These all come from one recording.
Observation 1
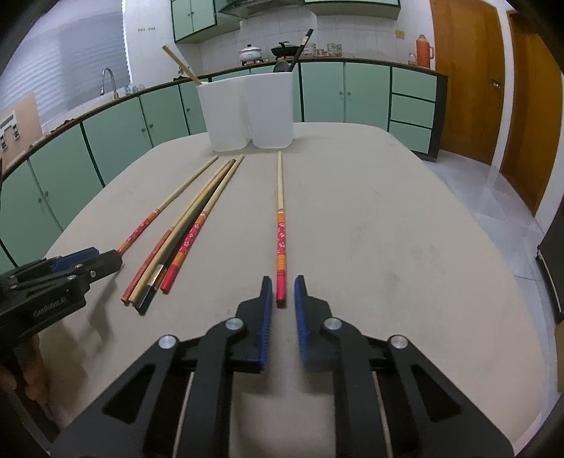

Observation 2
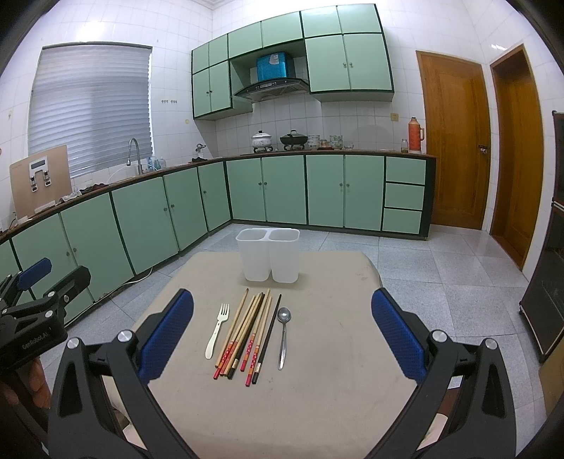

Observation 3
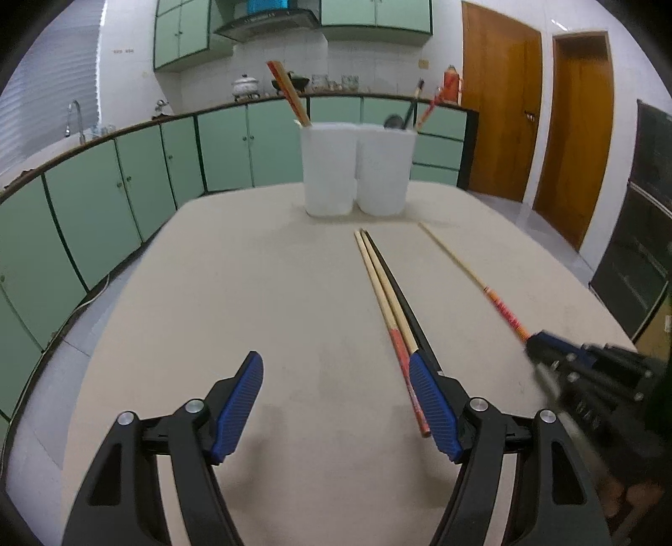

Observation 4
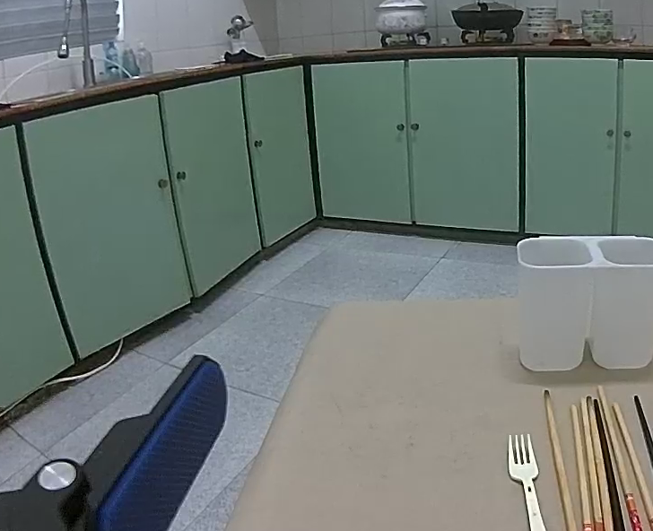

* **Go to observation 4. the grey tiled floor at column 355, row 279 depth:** 2022 millimeters
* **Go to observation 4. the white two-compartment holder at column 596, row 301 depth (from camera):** 483 millimeters
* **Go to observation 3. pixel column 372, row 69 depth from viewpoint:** 1599 millimeters
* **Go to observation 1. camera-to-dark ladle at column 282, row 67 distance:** 283 millimeters
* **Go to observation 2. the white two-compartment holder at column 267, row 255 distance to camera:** 529 millimeters
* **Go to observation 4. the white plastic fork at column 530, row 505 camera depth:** 365 millimeters
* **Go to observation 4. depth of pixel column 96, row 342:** 1563 millimeters
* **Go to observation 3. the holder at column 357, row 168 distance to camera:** 311 millimeters
